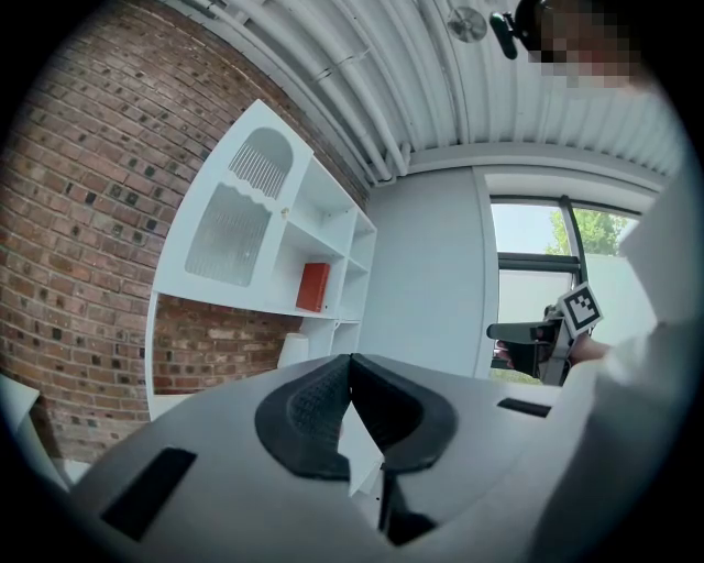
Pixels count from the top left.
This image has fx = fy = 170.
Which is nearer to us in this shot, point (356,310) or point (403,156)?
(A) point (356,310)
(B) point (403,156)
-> A
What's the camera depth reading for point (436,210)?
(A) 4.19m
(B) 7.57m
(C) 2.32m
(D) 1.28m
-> D
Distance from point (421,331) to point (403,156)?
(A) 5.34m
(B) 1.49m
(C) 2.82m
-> B
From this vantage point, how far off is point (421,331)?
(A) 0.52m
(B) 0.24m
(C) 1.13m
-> C
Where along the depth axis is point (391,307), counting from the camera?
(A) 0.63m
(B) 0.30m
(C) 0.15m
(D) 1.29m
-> D
